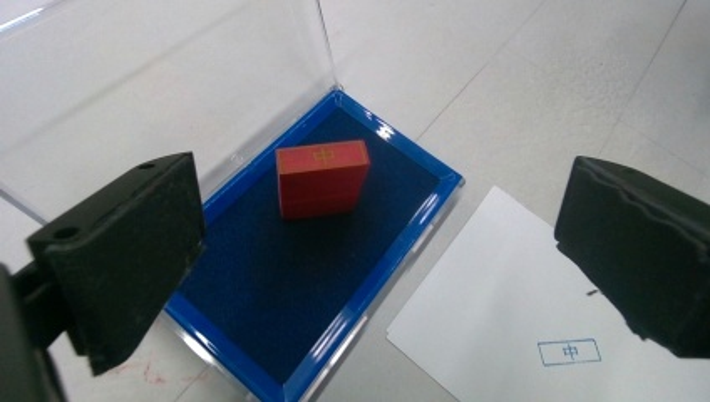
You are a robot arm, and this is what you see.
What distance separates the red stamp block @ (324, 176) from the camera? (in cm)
Roughly 13.0 cm.
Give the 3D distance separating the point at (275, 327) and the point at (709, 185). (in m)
Roughly 0.275 m.
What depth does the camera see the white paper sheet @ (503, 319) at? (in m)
Roughly 0.170 m.
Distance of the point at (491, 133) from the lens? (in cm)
Roughly 22.0 cm.
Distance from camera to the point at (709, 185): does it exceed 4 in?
Yes.
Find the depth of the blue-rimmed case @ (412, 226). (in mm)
Roughly 168 mm.
